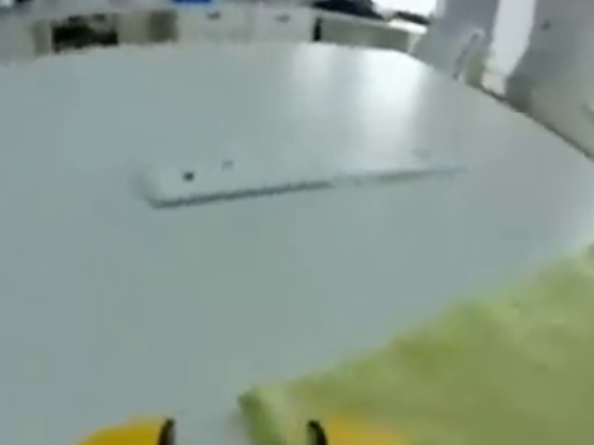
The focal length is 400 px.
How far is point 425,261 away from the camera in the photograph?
0.773 ft

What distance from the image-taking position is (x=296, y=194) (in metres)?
0.276

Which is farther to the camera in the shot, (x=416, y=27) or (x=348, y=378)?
(x=416, y=27)

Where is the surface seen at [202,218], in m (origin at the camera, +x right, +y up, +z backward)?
(-0.057, 0.003, -0.236)

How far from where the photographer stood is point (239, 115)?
39.3cm

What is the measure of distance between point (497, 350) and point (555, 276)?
0.110 m

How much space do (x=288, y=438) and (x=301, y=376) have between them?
0.101 feet

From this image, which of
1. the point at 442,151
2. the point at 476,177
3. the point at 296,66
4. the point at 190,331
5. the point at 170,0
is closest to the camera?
the point at 190,331

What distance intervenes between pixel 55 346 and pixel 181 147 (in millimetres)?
205

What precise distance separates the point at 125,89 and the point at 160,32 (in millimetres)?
2087

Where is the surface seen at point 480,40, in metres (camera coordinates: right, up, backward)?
(1.177, 1.142, -2.135)

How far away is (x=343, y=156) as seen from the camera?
0.343 metres

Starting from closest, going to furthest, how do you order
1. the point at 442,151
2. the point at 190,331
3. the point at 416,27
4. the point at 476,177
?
the point at 190,331
the point at 476,177
the point at 442,151
the point at 416,27

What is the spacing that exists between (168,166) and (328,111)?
222 mm

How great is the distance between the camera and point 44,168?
0.862 ft

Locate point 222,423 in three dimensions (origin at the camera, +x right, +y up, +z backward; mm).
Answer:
(-26, -74, -132)

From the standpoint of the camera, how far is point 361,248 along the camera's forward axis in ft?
0.773

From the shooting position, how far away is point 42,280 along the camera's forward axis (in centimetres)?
17.1

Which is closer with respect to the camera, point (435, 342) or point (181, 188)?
point (435, 342)

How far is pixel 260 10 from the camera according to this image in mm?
1995

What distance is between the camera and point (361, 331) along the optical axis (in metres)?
0.181

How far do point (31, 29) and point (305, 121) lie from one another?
1.824 m

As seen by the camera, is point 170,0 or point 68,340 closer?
point 68,340
